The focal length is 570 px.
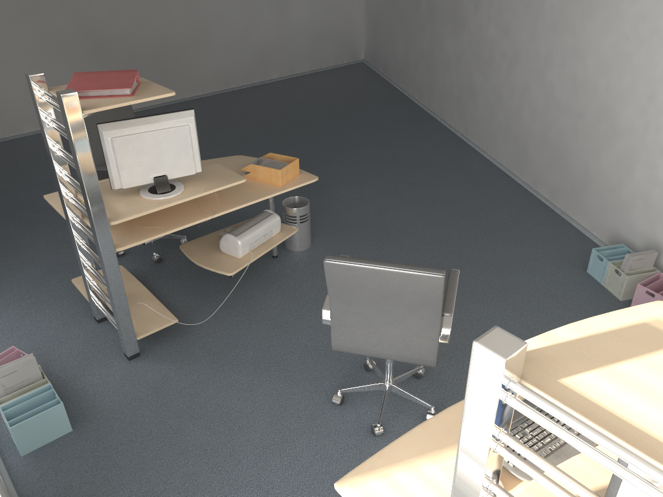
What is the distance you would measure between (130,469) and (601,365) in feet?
7.56

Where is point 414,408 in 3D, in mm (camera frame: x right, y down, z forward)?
(433, 838, 3014)

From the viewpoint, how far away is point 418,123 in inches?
274

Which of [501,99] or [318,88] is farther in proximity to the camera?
[318,88]

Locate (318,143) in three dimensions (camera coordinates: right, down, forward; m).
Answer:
(-0.15, -1.16, 6.39)

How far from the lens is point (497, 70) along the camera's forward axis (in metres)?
5.59

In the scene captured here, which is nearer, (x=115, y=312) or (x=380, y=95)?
(x=115, y=312)

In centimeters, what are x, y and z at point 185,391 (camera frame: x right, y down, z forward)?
(-80, 78, 314)

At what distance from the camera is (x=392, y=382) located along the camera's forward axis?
118 inches

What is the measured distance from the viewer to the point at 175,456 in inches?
109

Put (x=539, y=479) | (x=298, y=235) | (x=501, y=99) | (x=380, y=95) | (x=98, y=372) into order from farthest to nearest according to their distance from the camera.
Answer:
(x=380, y=95) → (x=501, y=99) → (x=298, y=235) → (x=98, y=372) → (x=539, y=479)

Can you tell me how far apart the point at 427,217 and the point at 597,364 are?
376 centimetres

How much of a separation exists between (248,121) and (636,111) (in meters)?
4.49

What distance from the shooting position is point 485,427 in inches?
44.6

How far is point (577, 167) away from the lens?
460 centimetres

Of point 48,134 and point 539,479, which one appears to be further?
point 48,134

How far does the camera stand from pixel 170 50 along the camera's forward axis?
7.52 m

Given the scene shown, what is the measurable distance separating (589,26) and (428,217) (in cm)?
186

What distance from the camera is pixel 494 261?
4.24 metres

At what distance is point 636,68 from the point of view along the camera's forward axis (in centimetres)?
385

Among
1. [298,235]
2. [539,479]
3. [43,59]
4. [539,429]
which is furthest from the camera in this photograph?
[43,59]

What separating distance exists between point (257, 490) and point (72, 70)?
19.6 feet

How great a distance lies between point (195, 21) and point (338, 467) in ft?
21.6
